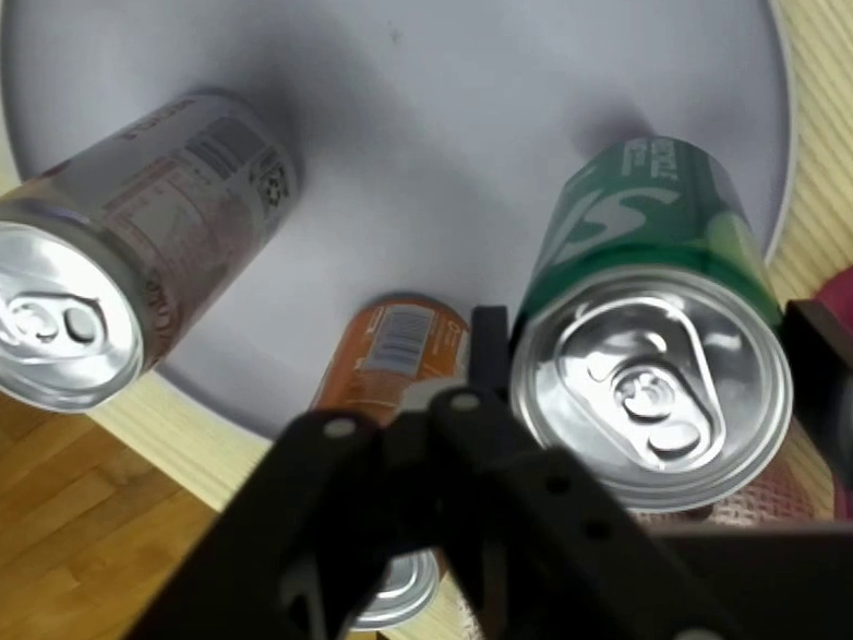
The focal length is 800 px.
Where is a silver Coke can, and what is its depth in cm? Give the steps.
Location: (157, 218)
Endpoints: (54, 169), (187, 331)
Size in the image = sqrt((187 - 54)^2 + (331 - 169)^2) = 210 px
Actual size ≈ 5.2 cm
Distance from the camera = focal length * actual size / size in the image = 800 * 5.2 / 210 = 19.8 cm
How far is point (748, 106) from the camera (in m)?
0.253
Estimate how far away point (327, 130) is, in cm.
27.4
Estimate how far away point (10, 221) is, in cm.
18.2
